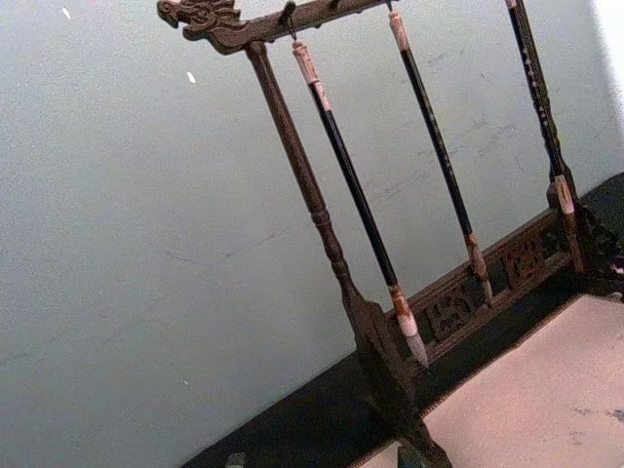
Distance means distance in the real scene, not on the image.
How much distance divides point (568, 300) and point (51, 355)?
477 mm

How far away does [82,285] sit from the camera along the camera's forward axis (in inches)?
14.13

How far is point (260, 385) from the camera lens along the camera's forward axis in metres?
0.427

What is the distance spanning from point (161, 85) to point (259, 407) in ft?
1.152

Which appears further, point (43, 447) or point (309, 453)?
point (43, 447)

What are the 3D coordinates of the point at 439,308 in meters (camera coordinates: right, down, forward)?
(0.096, 0.062, 0.294)

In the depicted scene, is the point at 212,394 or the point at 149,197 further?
the point at 212,394

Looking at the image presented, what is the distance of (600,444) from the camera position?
240 mm

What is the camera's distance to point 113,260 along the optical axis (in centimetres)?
36.5

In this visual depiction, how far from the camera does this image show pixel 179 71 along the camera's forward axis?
0.361 m

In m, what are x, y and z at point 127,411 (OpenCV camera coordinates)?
(-0.189, 0.187, 0.387)

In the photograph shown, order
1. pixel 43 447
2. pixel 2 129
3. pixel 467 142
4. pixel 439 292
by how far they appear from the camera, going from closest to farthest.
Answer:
pixel 439 292 → pixel 2 129 → pixel 43 447 → pixel 467 142

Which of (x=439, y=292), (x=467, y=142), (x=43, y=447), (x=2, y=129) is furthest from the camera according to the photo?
(x=467, y=142)

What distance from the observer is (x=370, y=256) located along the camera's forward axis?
450 millimetres

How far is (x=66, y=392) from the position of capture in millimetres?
366

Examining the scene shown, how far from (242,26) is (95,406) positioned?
0.373 metres

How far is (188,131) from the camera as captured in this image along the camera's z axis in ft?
1.217

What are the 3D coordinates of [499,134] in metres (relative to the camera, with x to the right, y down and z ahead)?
(0.237, -0.120, 0.487)

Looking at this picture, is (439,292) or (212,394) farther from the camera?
(212,394)

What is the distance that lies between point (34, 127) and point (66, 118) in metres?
0.026

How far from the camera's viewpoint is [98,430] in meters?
0.380

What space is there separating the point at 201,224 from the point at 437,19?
0.350m

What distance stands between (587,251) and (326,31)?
0.331 m
